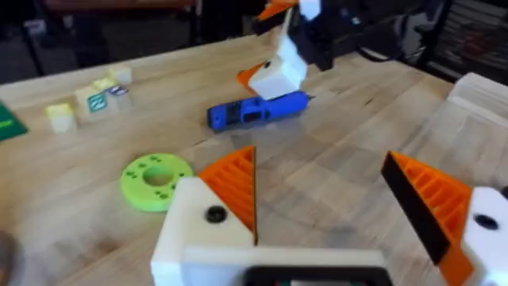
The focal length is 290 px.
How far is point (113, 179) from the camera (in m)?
0.38
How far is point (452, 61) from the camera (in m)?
1.58
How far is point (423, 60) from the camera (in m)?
1.68
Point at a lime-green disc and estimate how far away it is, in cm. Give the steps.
Position in the image: (151, 177)
Endpoints: (133, 205), (171, 154)
Size in pixels = sqrt((171 - 133)^2 + (205 - 154)^2) = 64 px
Real size: about 8.7 cm
Distance = focal length * real size / size in pixels = 290 * 8.7 / 64 = 39.4 cm
